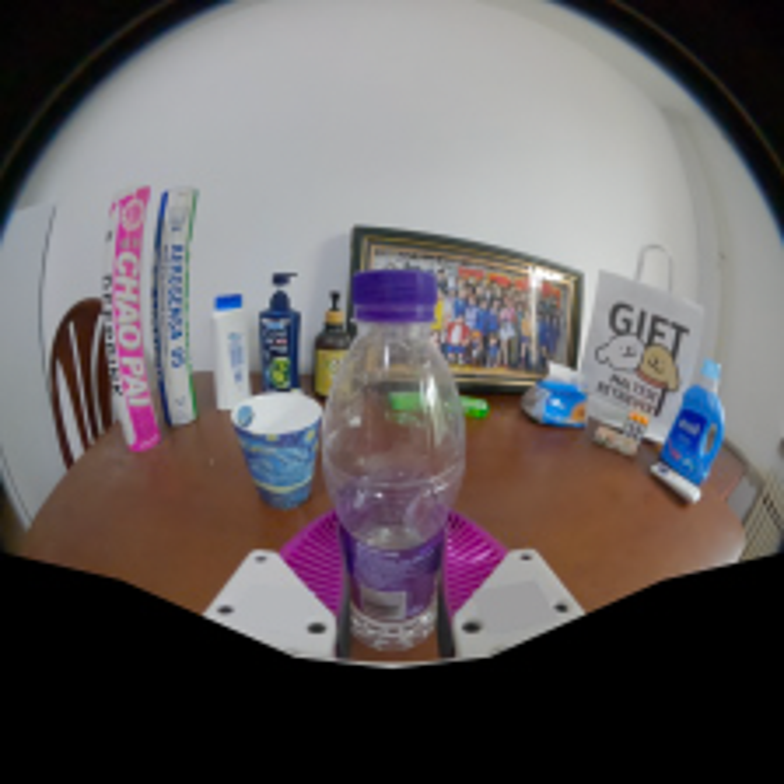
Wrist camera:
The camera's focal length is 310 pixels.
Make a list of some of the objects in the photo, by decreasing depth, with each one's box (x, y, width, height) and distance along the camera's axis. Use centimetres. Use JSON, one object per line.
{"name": "framed group photo", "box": [350, 228, 234, 164], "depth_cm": 67.6}
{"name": "blue wipes package", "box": [522, 378, 66, 49], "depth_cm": 56.3}
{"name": "dark blue pump bottle", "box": [259, 273, 42, 119], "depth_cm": 49.4}
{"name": "white bottle", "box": [214, 294, 34, 116], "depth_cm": 44.3}
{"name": "blue paper cup", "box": [231, 392, 91, 116], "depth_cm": 33.2}

